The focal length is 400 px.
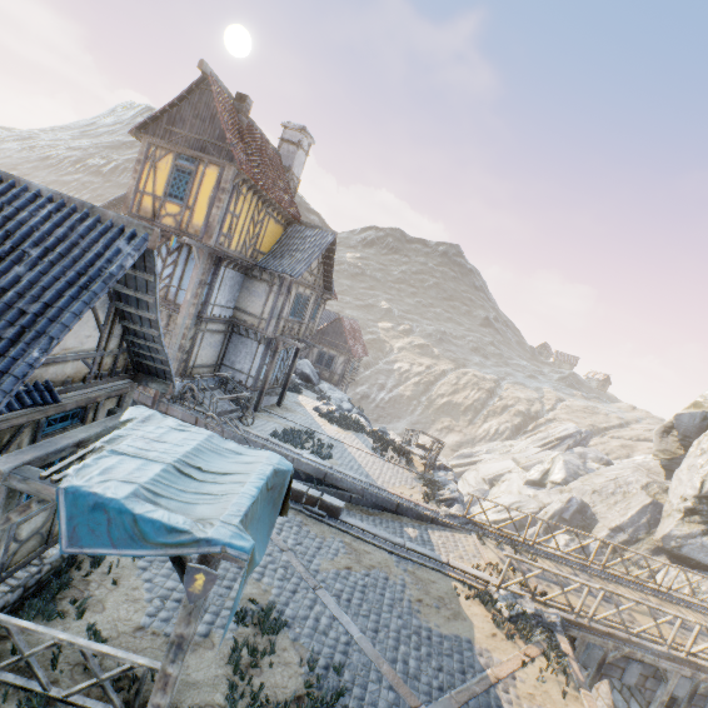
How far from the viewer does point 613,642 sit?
11.3 m

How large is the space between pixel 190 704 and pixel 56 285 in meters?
6.32

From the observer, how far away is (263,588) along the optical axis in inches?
342

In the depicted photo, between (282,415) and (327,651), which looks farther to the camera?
(282,415)

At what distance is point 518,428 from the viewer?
196 ft

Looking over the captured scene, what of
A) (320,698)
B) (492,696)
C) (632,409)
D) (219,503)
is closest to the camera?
(219,503)

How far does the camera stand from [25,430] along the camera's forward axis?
5874 millimetres

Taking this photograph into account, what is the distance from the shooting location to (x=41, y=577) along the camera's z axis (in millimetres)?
6947

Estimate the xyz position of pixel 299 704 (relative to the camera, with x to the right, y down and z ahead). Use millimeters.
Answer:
(-889, 5788, 6418)

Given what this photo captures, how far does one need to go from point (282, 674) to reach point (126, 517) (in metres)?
4.35

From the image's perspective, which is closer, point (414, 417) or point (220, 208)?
point (220, 208)

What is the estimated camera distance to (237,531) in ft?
17.0

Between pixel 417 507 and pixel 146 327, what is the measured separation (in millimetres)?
12202

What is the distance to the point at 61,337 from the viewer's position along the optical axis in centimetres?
508

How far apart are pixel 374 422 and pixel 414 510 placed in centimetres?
4186

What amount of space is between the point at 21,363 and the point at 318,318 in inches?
906

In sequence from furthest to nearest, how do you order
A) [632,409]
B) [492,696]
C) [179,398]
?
[632,409]
[179,398]
[492,696]

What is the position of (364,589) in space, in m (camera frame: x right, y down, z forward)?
(0.28, 5.91, 9.79)

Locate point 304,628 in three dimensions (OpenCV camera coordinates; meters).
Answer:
(-1.00, 5.61, 8.00)

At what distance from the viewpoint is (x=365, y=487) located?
1582cm

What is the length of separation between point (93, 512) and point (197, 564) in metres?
1.42

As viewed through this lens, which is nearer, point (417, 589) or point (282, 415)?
point (417, 589)

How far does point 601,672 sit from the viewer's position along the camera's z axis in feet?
38.0
